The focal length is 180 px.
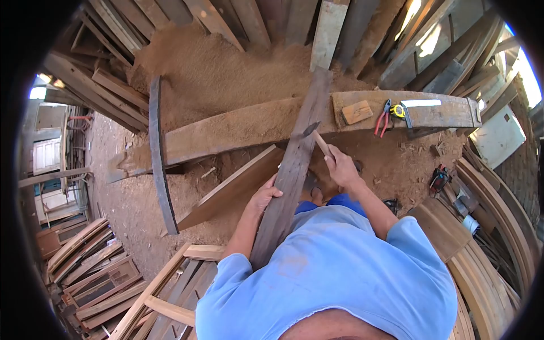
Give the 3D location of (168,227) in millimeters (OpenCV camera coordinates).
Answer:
(-647, 277, 781)

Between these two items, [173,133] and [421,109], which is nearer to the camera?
[421,109]

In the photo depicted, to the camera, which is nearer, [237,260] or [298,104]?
[237,260]

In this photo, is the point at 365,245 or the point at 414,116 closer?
the point at 365,245

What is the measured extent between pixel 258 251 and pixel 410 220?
1.389ft

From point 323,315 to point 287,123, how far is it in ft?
2.173

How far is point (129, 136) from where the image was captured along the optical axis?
5.246 feet

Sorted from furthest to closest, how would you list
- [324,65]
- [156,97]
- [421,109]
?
[324,65] → [156,97] → [421,109]

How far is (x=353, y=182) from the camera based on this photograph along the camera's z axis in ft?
1.512

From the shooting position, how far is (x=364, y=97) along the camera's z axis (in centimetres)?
65.8

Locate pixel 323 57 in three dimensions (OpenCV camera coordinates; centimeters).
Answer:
(23.7, -72.6, 86.4)

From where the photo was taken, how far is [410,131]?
1.103 m

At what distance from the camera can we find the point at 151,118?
0.744 metres

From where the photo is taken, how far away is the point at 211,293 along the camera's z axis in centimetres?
23.0

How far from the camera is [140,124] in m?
1.360

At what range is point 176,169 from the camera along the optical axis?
1.359m

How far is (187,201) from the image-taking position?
1.557 m

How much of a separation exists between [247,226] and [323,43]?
3.275 ft

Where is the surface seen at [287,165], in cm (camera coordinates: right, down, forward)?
(0.7, -3.5, 54.9)

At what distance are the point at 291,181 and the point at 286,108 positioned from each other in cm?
33.7

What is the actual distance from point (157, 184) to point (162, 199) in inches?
3.48

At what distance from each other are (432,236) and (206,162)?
2.018 m

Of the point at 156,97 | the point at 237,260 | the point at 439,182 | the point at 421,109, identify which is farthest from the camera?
the point at 439,182
